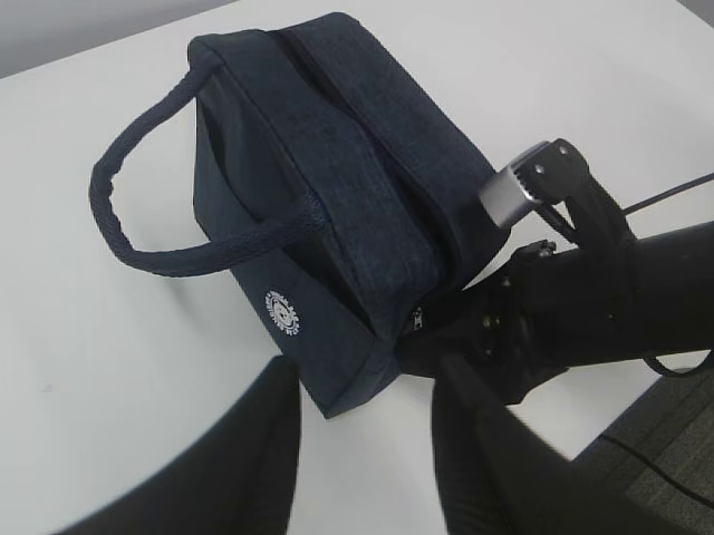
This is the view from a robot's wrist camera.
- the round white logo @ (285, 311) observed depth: 0.328 m
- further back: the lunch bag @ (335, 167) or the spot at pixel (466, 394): the lunch bag @ (335, 167)
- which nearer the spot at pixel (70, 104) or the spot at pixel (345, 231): the spot at pixel (345, 231)
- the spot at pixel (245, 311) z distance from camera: 0.429 m
